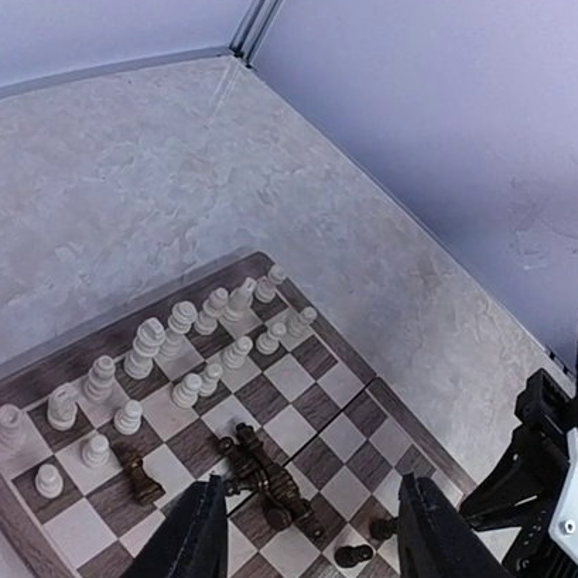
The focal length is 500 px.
Would you say the checked wooden chessboard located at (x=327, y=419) is left or right of the gripper?
=> right
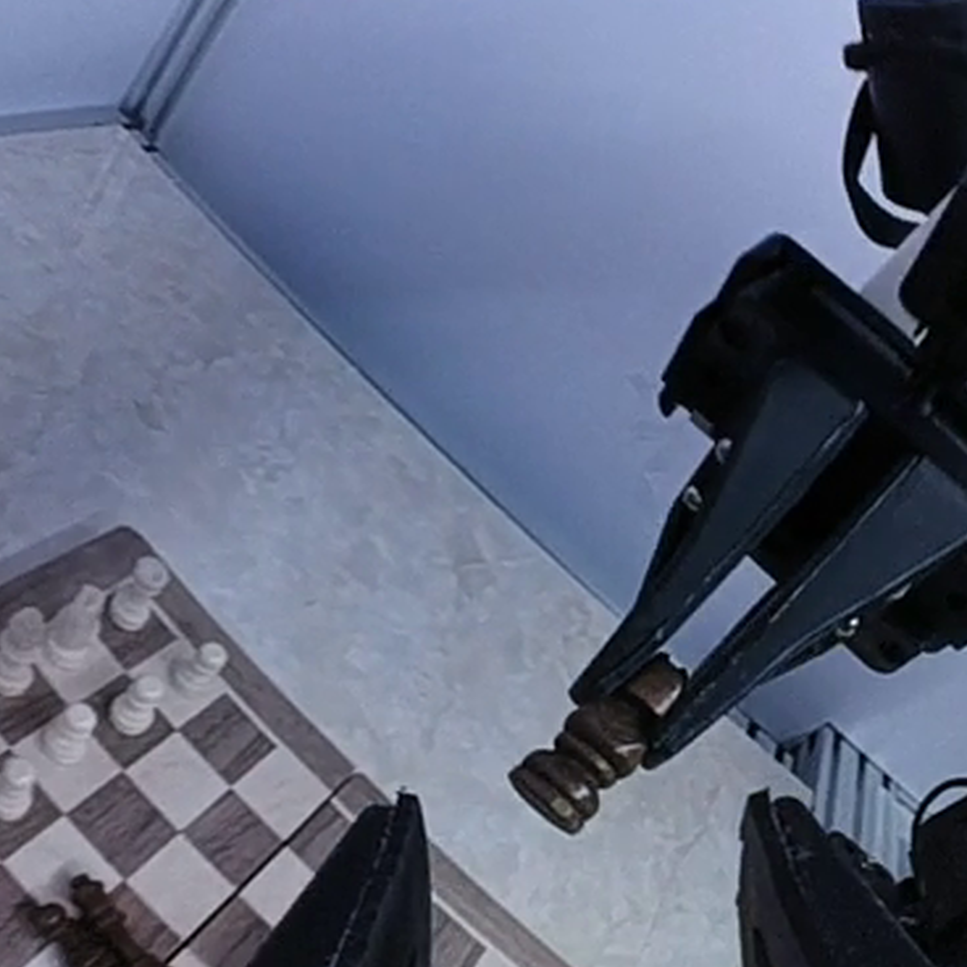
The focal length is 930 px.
Would you say the checked wooden chessboard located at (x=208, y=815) is left or right of the gripper?
=> left
